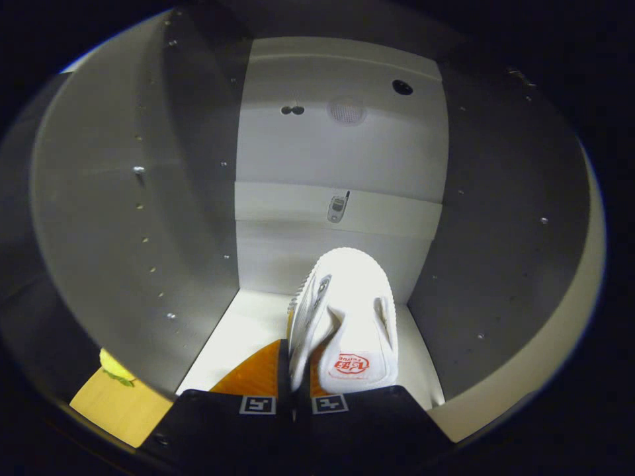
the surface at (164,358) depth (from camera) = 15.3 cm
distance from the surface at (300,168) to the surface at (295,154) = 2.8 cm
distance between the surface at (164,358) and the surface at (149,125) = 26.6 cm
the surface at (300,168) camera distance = 31.6 cm
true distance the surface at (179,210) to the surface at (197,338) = 19.6 cm
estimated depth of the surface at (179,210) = 19.1 cm
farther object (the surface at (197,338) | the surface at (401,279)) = the surface at (401,279)
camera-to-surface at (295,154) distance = 30.8 cm
